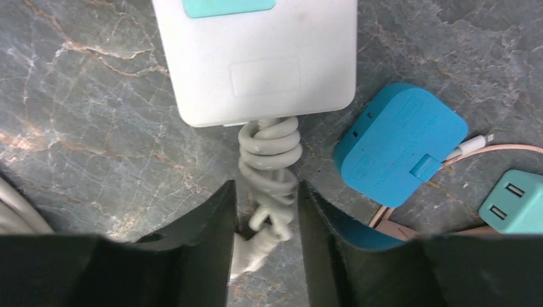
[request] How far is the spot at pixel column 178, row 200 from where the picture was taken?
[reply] 6.8 in
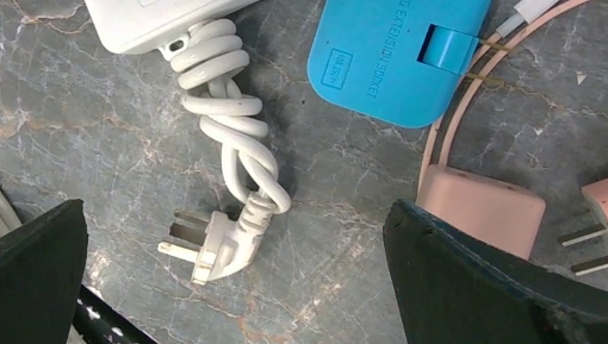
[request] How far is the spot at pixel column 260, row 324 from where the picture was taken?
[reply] 10.0 in
